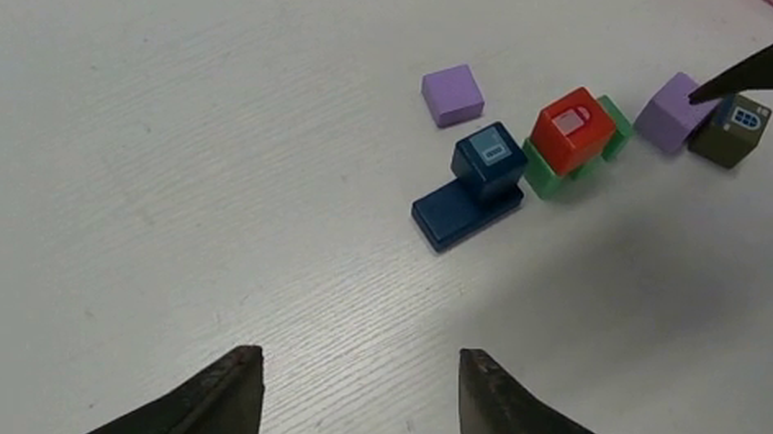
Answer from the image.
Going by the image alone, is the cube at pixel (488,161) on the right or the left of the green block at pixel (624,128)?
left
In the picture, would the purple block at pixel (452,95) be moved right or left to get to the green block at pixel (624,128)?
right
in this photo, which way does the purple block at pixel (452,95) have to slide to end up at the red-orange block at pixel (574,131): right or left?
right
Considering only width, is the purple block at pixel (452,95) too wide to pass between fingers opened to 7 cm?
no
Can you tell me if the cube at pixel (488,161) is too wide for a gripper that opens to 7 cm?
no
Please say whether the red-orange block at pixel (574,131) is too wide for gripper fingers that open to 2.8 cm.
yes
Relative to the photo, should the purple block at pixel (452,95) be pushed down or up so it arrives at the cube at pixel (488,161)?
down
